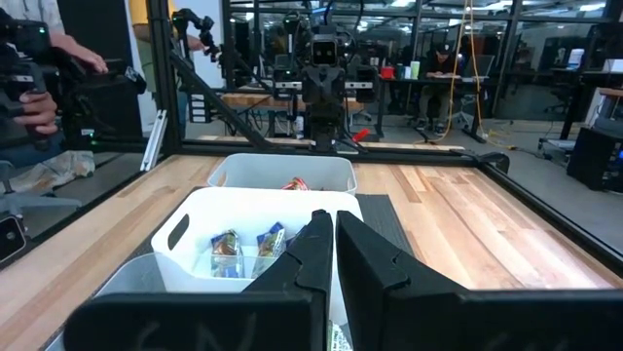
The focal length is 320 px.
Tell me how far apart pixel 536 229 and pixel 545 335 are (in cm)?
54.9

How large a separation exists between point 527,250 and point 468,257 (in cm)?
9.3

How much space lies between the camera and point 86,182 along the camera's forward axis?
8.303 ft

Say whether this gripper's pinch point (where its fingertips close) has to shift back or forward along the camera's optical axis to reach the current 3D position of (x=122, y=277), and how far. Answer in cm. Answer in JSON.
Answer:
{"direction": "forward", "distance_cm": 16.2}

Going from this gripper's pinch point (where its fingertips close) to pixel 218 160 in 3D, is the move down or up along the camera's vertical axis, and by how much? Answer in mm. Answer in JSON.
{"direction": "up", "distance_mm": 54}

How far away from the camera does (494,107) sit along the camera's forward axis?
14.334 ft

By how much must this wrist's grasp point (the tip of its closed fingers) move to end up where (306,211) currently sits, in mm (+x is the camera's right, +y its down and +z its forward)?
(-17, 25, 281)

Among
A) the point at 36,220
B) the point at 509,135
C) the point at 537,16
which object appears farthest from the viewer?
the point at 509,135

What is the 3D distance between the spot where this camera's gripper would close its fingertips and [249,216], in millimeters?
304

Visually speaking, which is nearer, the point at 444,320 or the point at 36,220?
the point at 444,320

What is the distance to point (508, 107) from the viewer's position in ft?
14.325

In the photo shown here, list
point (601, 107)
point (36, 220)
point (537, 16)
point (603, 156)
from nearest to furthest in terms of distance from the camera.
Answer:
point (36, 220) < point (603, 156) < point (601, 107) < point (537, 16)

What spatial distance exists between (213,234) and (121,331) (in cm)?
38.3

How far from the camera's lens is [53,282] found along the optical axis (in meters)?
0.339

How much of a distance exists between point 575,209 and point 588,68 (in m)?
1.667

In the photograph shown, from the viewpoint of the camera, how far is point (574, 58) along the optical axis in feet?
10.314

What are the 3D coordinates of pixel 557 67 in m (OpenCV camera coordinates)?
(2.587, -1.133, 3.296)

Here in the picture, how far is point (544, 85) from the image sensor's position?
13.939ft

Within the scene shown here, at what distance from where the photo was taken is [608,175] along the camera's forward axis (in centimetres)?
271.4

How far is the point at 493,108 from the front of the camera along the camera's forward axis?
4.373 m

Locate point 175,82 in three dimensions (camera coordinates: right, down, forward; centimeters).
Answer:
(-30.6, -21.0, 71.2)

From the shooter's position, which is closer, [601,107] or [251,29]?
[601,107]

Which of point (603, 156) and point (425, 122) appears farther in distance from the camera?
point (425, 122)

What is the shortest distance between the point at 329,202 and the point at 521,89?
4.978 metres

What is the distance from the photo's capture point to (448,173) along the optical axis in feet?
2.311

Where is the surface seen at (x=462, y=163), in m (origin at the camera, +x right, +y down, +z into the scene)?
(0.357, -0.029, 0.743)

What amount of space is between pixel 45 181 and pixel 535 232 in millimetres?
3034
